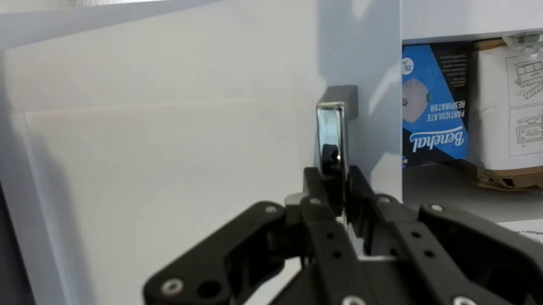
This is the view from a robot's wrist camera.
How big is the depth gap between point (6, 93) and point (499, 228) in cm? No need to be exact.
Answer:
approx. 22 cm
what's the real distance point (320, 248) to point (499, 228)
Answer in cm. No need to be exact.
Answer:
approx. 7 cm
Measured from the camera, is point (513, 246) farther than point (519, 198)? Return a boolean.
Answer:
false
How far away does point (260, 227) sit from the point where this was shot in cm? No need to be exact.
Answer:
approx. 11 cm
Give me the depth of point (320, 248). Answer in cm. No need to be exact.
Answer:
approx. 9 cm
For the log: distance between point (519, 198) and point (413, 186) in cm? No need to be exact.
Answer:
approx. 14 cm
